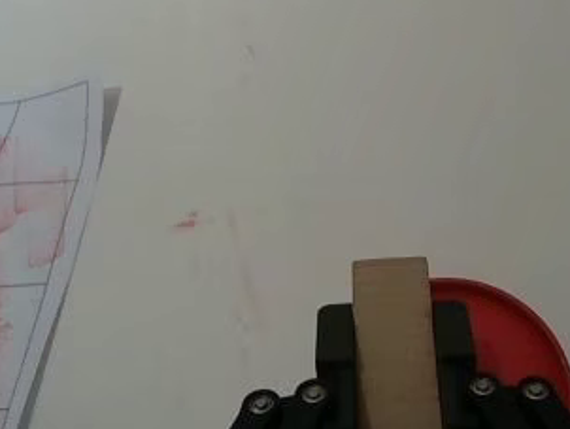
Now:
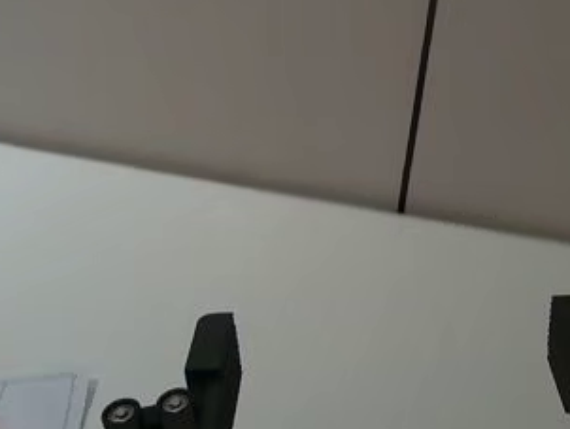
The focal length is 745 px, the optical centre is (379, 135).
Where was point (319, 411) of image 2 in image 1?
[394, 86]
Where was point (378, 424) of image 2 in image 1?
[472, 93]
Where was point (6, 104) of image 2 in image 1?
out of view
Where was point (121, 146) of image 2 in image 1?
out of view
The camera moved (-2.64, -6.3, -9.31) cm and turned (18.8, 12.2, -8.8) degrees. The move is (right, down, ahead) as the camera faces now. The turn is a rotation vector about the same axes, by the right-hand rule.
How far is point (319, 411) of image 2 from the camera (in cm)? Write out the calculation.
Same point in image 1: (394, 86)
Lens distortion: small
Without the rotation = (394, 86) rotated by (-18.8, -12.2, 8.8) degrees = (219, 327)
Parallax in x = 219 - 319 = -100 px
Pixels from centre = 219 - 379 = -160 px
Depth = (focal length × move right - pixels from centre × move ahead) / parallax = (745 × (-2.64) - (-160) × (-9.31)) / (-100) = (-1966.8 - 1489.6) / (-100) = -3456.4 / (-100) = 34.6 cm
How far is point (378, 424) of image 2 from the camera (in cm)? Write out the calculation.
Same point in image 1: (472, 93)
Lens distortion: small
Without the rotation = (472, 93) rotated by (-18.8, -12.2, 8.8) degrees = (298, 345)
Parallax in x = 298 - 378 = -80 px
Pixels from centre = 298 - 379 = -81 px
Depth = (focal length × move right - pixels from centre × move ahead) / parallax = (745 × (-2.64) - (-81) × (-9.31)) / (-80) = (-1966.8 - 754.11) / (-80) = -2720.91 / (-80) = 34.0 cm
